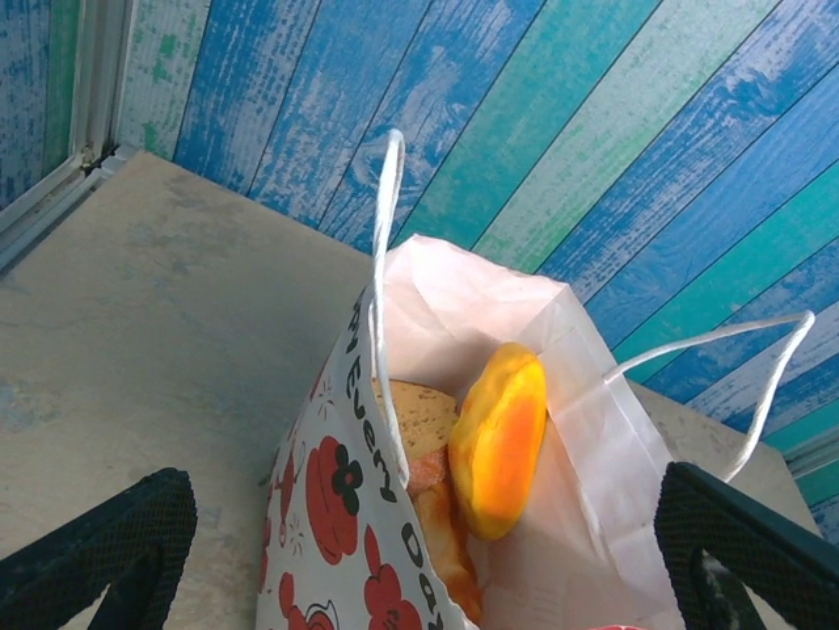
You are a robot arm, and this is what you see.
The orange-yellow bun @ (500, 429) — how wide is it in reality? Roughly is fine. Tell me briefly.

Something like 2 inches.

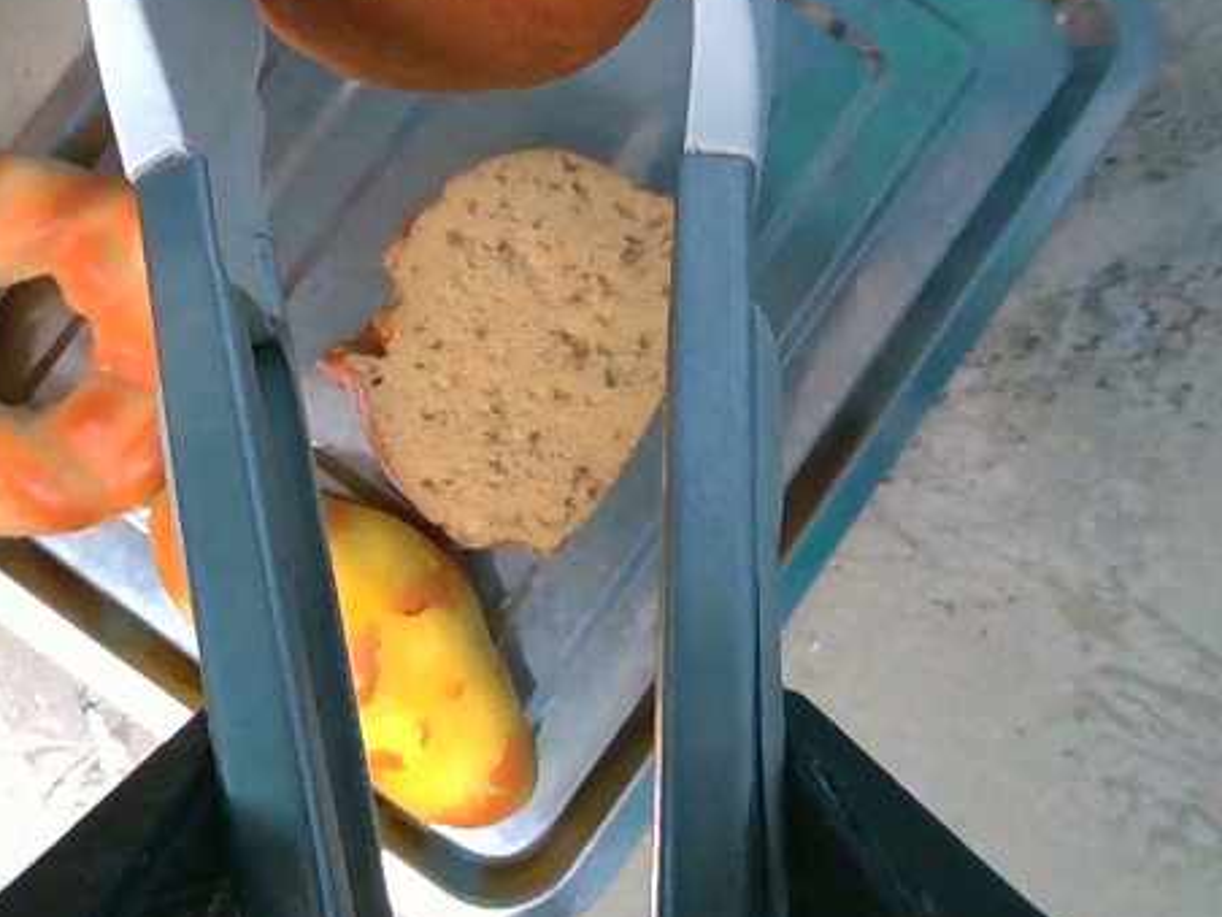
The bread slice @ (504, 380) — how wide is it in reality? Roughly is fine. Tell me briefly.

Something like 3 inches.

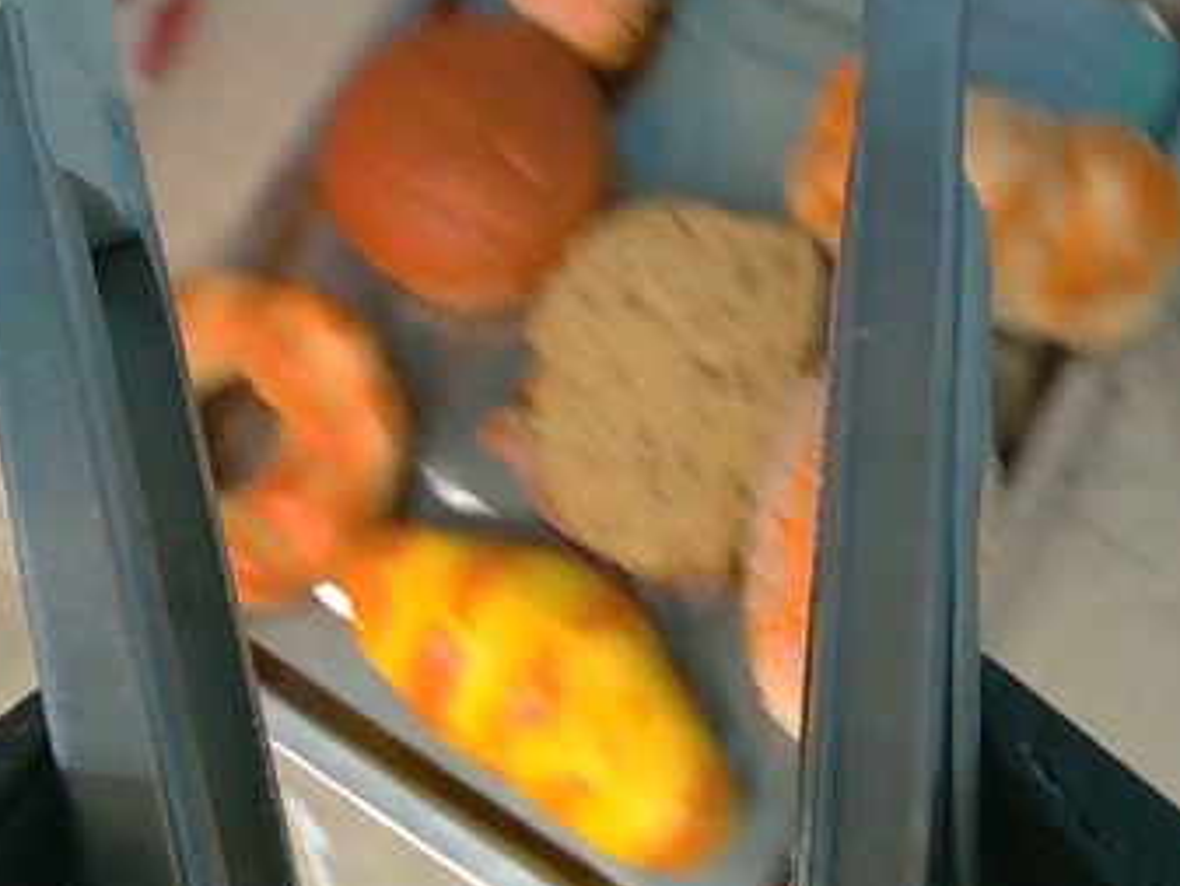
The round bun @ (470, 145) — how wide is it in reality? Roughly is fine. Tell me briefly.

Something like 3 inches.

